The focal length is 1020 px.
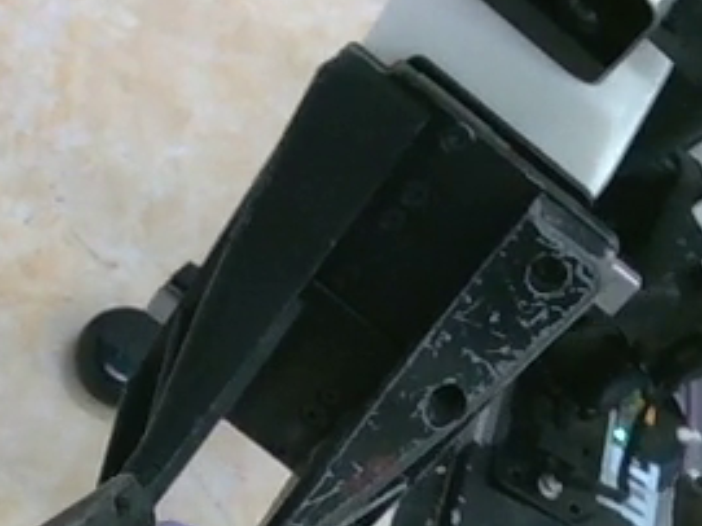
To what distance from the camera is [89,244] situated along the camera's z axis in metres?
0.494

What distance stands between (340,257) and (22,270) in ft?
0.946

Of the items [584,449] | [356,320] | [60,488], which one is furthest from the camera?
[584,449]

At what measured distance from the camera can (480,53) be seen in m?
0.211

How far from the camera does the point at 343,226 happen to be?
20.0 centimetres

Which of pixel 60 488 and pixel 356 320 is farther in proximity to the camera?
pixel 60 488

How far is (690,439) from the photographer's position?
626mm

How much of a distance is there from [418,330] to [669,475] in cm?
44.1

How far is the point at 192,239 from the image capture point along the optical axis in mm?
526

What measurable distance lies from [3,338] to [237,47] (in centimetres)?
24.4

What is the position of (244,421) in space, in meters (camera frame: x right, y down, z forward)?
(-0.026, 0.039, 0.249)

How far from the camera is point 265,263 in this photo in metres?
0.201

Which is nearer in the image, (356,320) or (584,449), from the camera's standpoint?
(356,320)

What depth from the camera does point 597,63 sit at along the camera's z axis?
0.651 ft

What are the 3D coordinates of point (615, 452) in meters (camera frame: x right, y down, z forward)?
(0.159, 0.114, 0.593)

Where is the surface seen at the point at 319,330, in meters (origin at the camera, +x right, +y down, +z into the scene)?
(-0.007, 0.016, 0.231)

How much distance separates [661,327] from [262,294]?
1.138 ft

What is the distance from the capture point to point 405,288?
0.220m

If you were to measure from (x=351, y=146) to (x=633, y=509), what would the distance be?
17.51 inches

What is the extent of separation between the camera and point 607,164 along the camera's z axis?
0.214 meters

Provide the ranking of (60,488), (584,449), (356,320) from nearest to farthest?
(356,320) < (60,488) < (584,449)
